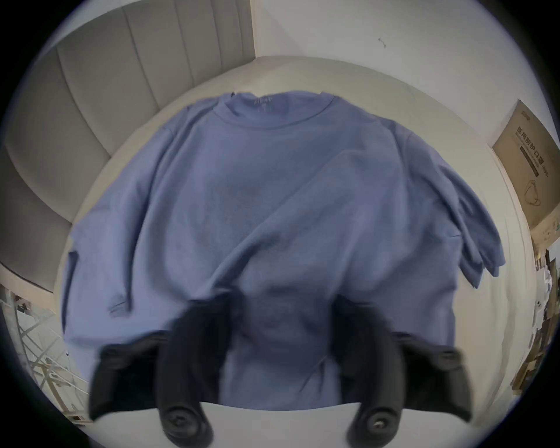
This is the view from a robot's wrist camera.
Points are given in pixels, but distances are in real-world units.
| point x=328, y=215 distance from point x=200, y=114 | 0.279 m |
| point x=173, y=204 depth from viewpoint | 0.170 m |
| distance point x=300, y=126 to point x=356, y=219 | 0.155 m |
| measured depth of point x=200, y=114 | 0.233 m |
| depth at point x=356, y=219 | 0.155 m |
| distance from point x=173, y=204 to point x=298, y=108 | 0.232 m |
